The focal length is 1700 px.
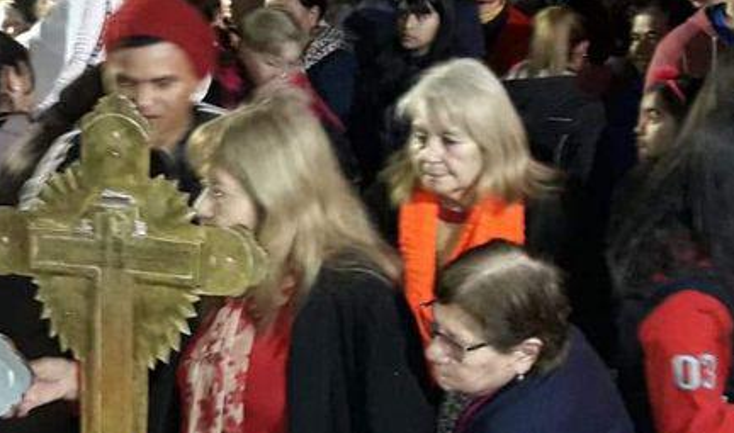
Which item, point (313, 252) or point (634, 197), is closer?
point (313, 252)

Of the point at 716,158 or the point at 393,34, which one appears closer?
the point at 716,158

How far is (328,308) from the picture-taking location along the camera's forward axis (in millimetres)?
2748

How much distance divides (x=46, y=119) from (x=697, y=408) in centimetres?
160

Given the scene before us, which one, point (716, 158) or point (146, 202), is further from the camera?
point (716, 158)

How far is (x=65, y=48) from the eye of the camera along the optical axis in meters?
6.18

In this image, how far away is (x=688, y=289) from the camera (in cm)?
320

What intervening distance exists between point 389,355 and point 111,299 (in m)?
0.71

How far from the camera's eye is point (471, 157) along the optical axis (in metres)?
4.06

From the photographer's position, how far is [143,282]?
7.12 ft

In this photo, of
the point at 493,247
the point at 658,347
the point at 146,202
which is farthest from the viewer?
the point at 658,347

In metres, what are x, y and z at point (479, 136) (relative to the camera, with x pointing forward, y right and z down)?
(4.06, 0.26, -0.19)

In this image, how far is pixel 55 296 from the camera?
2.21 metres

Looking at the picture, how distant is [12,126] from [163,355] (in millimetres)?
2492

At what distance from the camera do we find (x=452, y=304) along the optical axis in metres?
2.58

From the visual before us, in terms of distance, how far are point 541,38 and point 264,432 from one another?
3555mm

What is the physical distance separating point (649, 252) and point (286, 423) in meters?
0.89

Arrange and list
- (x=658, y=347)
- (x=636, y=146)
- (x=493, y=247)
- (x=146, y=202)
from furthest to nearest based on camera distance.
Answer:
(x=636, y=146)
(x=658, y=347)
(x=493, y=247)
(x=146, y=202)

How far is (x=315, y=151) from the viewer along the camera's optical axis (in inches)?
109

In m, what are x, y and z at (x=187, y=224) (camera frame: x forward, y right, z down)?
(2.15, -0.23, 0.01)

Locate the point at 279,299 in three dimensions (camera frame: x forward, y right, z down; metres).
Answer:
(2.75, -0.14, 0.13)

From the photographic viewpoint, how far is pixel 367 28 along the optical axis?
673cm

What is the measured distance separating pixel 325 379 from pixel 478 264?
1.10 feet
